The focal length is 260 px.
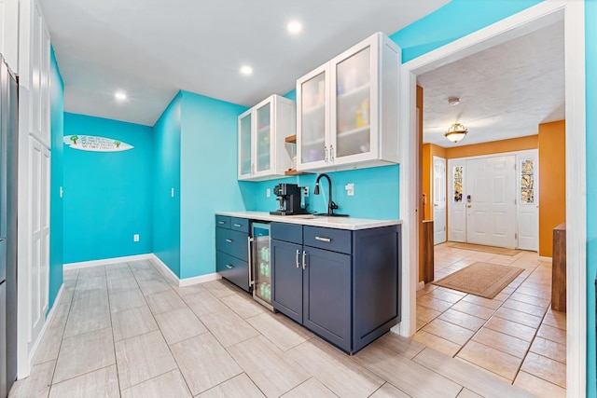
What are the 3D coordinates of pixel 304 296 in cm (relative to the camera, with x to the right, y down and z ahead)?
(5, 78, 208)

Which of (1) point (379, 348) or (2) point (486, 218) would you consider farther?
(2) point (486, 218)

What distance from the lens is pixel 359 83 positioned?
2039 millimetres

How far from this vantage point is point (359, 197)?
8.00 ft

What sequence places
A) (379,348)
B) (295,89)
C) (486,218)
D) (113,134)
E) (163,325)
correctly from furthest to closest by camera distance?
(486,218)
(113,134)
(295,89)
(163,325)
(379,348)

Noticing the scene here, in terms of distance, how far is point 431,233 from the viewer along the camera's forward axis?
3.58 metres

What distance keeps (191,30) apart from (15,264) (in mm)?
2064

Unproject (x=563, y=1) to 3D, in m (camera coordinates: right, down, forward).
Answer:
(1.38, -1.03, 1.36)

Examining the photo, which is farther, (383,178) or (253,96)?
(253,96)

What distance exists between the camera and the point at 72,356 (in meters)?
1.82

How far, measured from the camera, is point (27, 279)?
65.6 inches

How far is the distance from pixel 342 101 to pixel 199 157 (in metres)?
2.12

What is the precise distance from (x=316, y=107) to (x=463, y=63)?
1648 millimetres

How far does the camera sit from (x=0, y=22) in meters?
1.59

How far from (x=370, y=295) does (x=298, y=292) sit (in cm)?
61

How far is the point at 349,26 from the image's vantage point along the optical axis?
2111mm

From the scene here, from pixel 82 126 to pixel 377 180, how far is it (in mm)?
4736

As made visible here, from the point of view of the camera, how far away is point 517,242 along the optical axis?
566 centimetres

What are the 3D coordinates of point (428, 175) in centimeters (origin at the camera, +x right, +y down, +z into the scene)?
(308, -55, 618)

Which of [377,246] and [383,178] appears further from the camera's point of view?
[383,178]

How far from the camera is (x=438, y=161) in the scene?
650cm

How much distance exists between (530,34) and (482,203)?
4.89m

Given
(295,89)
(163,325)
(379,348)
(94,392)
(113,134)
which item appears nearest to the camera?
(94,392)
